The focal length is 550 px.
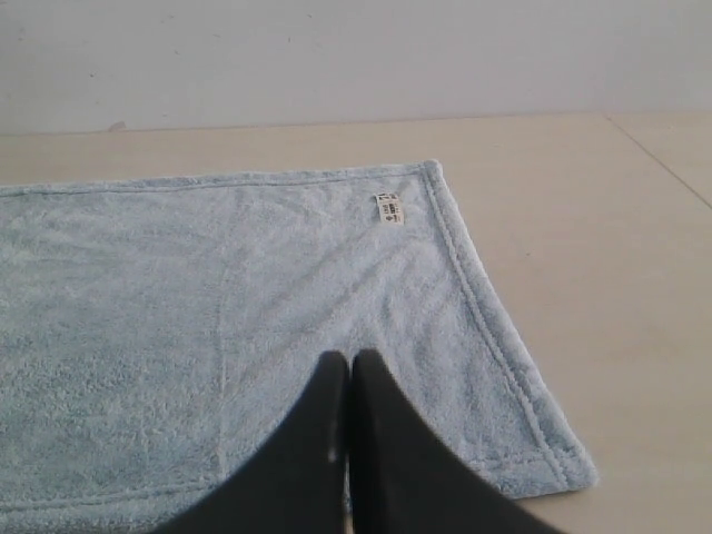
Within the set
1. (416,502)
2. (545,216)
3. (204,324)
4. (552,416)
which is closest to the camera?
(416,502)

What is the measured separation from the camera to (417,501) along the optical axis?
0.215 ft

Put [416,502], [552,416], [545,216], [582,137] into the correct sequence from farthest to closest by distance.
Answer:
[582,137] → [545,216] → [552,416] → [416,502]

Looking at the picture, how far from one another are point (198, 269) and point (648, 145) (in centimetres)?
46.2

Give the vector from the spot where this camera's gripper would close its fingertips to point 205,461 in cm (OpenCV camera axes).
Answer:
(-7.6, 7.9, 16.2)

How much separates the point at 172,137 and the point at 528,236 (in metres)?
0.406

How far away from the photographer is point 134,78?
61.5 cm

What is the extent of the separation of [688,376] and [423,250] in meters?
0.187

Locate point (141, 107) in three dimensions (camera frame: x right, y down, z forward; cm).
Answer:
(-24.5, -15.7, 63.5)

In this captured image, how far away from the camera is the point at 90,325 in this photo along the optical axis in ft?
1.196

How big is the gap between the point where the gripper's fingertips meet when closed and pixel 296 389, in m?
0.204

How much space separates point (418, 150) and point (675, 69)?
320 mm

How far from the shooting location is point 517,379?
0.320 meters

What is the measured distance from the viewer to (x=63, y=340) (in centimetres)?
35.4

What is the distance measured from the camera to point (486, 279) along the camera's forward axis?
0.390 meters

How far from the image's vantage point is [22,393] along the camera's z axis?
320mm

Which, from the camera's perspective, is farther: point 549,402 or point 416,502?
point 549,402

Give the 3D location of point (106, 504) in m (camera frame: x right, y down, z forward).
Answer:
(-0.119, 0.125, 0.265)

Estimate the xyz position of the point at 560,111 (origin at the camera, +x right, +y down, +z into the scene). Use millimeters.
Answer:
(244, -157, 656)

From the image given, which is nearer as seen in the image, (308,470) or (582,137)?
(308,470)

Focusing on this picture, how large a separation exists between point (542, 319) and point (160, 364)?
0.242m

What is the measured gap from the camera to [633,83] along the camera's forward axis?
63.9 cm

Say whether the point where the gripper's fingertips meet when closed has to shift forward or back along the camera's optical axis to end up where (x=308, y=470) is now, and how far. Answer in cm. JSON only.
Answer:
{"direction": "back", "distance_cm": 4.7}

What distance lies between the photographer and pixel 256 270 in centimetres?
40.4

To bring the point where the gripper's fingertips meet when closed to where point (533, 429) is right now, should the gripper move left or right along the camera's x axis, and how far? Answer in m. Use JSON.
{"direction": "right", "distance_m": 0.095}

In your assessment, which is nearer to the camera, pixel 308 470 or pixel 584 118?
pixel 308 470

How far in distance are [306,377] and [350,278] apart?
94mm
